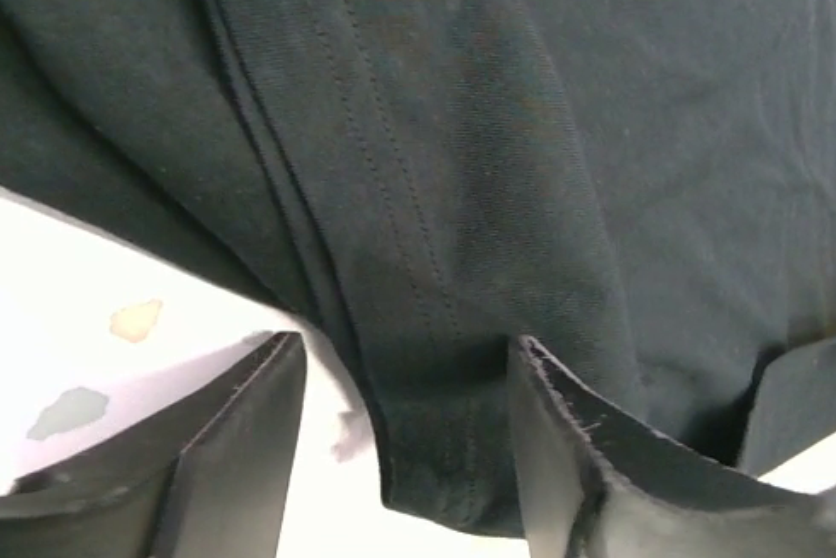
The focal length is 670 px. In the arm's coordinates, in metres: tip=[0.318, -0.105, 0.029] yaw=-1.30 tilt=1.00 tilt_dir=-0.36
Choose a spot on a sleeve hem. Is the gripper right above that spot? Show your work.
Sleeve hem: at (447, 422)
Going straight down, the gripper lands at: (396, 346)
Offset right in the picture ~ 0.017 m
Offset up in the picture ~ -0.022 m
Picture right, in the arm's axes = (cos(yaw), sin(yaw)) = (cos(-1.30), sin(-1.30)) = (0.267, -0.964)
Picture up, in the arm's axes = (-sin(yaw), cos(yaw)) = (0.964, 0.267)
Move = offset right * picture right + offset up * picture up = 0.017 * (0.267, -0.964) + (-0.022) * (0.964, 0.267) = (-0.017, -0.022) m
Goal = tip + move = (0.318, -0.105) + (-0.017, -0.022) = (0.301, -0.127) m
Length of the move = sqrt((-0.017)**2 + (-0.022)**2) = 0.028 m
Lined up (within 0.02 m)? 0.028 >= 0.02, so no
